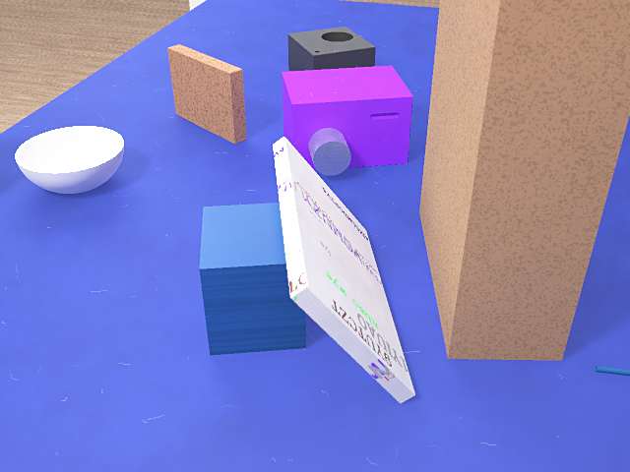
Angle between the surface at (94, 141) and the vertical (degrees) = 23
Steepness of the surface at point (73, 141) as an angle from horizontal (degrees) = 67
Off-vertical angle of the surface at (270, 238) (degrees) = 90
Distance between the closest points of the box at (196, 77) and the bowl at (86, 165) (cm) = 9.9
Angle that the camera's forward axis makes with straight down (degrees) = 56
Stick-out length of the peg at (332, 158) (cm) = 2.6
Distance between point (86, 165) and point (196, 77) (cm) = 13.6
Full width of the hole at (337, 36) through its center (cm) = 3.6
